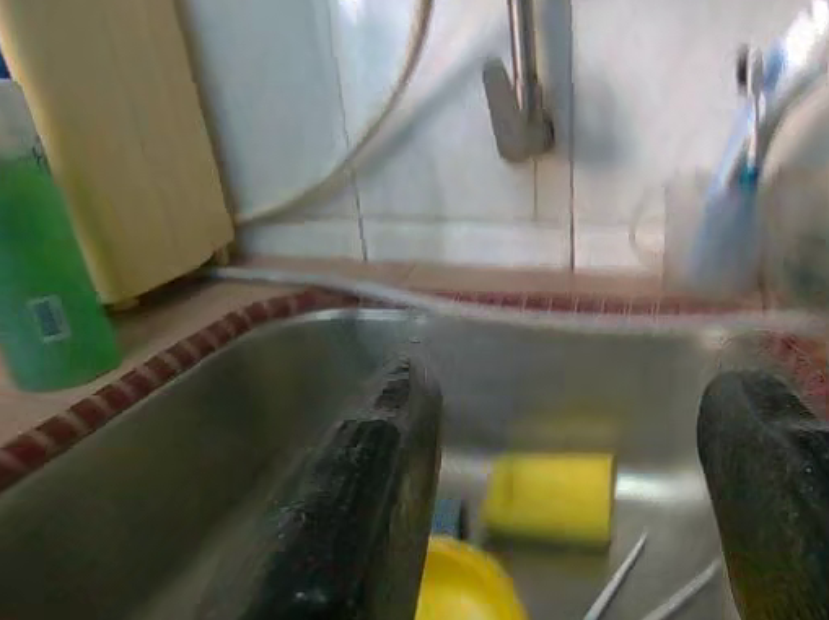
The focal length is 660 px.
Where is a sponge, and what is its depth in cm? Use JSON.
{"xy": [548, 498], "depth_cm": 47.9}
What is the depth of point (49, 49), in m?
0.407
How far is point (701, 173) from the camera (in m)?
0.478
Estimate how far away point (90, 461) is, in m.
0.368
